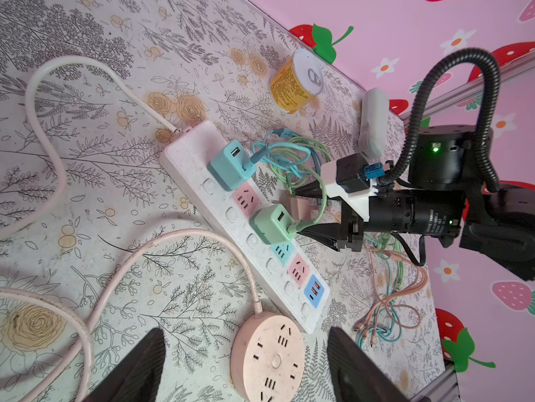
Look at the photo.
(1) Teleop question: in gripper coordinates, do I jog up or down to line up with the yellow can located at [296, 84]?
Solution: Up
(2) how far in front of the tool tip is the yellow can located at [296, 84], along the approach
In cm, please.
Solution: Around 34.4 centimetres
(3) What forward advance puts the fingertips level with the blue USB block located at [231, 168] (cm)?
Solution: Around 17.2 centimetres
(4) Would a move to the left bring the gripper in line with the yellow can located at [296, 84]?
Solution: No
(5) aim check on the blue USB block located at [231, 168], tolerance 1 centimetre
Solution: No
